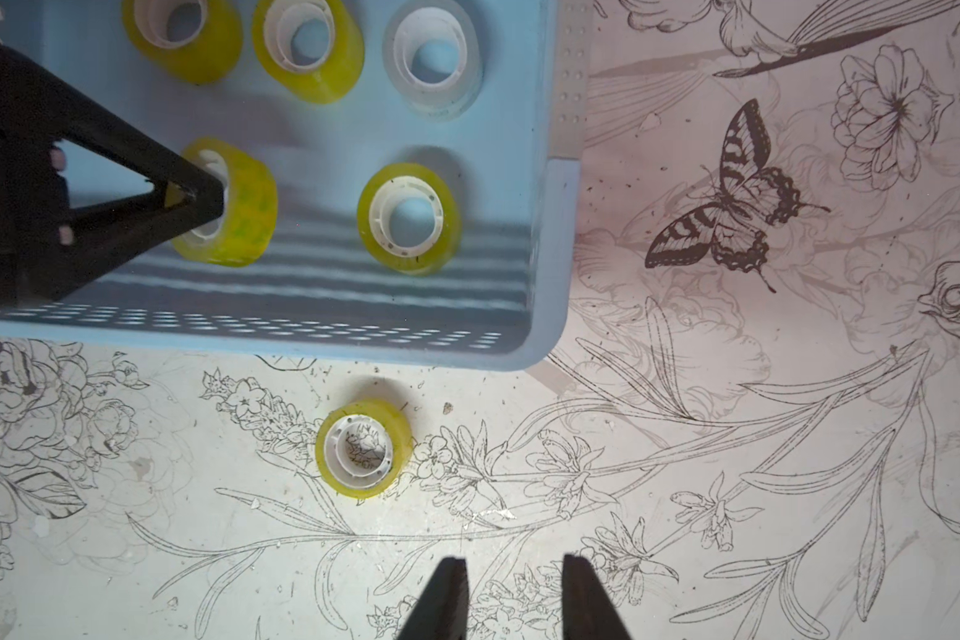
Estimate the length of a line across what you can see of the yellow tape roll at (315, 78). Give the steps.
Real size: about 4.7 cm
Edges: (264, 67), (349, 14)
Apparent size = sqrt((349 - 264)^2 + (67 - 14)^2) = 100 px
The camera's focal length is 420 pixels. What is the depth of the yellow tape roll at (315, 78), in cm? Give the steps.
Depth = focal length * real size / apparent size = 420 * 4.7 / 100 = 19.7 cm
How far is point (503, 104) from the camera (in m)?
0.213
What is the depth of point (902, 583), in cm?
21.7
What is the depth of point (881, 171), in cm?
20.7
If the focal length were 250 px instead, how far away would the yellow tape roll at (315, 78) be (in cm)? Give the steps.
Depth = focal length * real size / apparent size = 250 * 4.7 / 100 = 11.8 cm
